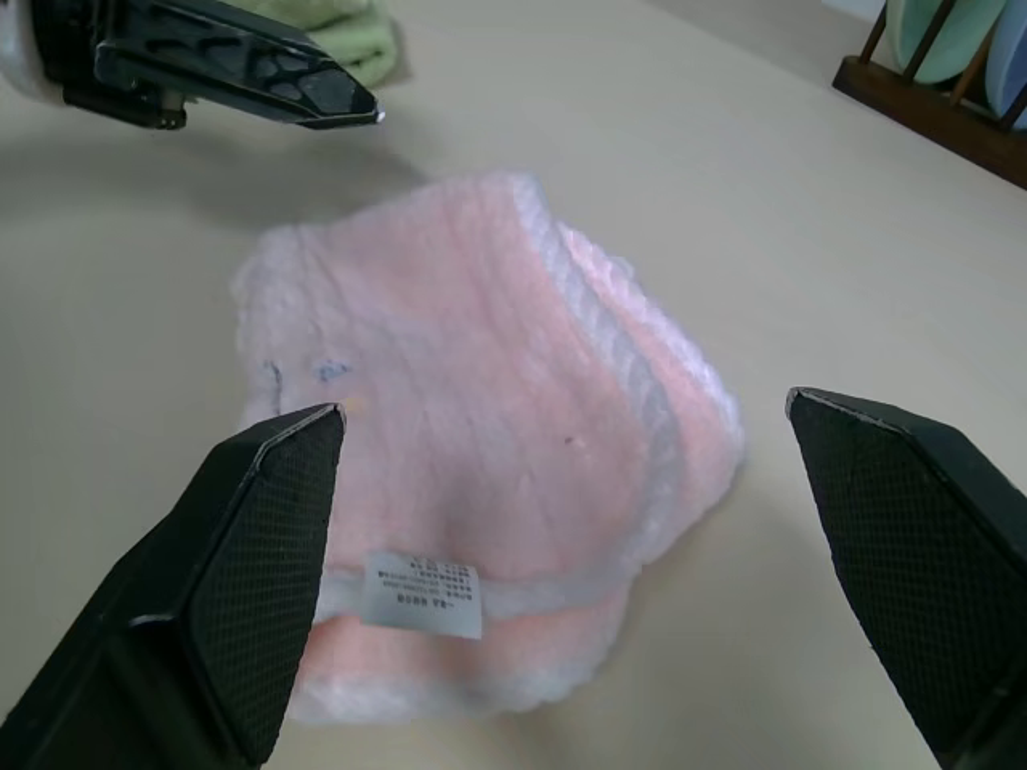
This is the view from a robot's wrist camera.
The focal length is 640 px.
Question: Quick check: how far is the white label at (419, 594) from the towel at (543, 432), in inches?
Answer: 2.6 inches.

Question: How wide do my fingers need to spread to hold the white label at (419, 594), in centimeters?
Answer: 1.8 centimeters.

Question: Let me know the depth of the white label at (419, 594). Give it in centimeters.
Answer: 16.2 centimeters.

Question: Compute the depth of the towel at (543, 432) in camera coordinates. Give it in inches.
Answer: 8.1 inches.

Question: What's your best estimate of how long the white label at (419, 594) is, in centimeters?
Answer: 3.0 centimeters.

